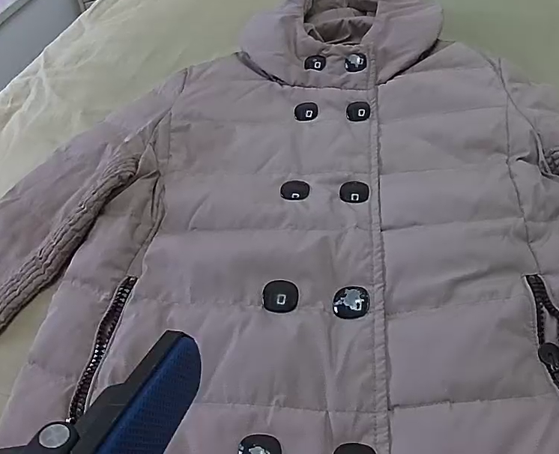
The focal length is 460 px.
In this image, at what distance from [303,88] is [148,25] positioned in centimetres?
45.3

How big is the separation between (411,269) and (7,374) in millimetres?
369

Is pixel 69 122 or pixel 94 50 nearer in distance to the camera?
pixel 69 122

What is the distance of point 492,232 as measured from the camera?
1.202 feet

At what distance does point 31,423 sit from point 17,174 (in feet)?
1.16

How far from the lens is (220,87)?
0.57 metres

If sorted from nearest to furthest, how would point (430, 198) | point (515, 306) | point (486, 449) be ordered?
point (486, 449), point (515, 306), point (430, 198)

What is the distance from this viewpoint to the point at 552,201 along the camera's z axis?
37.5 centimetres

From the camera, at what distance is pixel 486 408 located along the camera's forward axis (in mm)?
271

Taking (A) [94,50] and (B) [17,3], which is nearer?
(A) [94,50]

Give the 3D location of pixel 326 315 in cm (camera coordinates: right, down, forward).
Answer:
(3.4, 6.5, 34.4)

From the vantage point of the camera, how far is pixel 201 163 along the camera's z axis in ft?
1.59

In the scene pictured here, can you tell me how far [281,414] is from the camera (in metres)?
0.29

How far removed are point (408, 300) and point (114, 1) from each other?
1.01m

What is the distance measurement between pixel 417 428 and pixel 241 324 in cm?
14.8

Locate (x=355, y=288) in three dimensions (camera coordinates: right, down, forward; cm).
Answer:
(5.8, 4.8, 35.7)

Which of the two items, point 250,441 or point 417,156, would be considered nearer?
point 250,441

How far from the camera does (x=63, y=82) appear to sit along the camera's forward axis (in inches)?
28.10

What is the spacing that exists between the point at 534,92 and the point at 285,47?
326 mm

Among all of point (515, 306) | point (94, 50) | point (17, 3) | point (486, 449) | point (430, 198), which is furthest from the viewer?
point (17, 3)

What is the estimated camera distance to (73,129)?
598 mm

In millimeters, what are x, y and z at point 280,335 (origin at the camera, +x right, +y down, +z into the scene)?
(-1, 78, 336)

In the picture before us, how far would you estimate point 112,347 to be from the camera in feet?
1.14
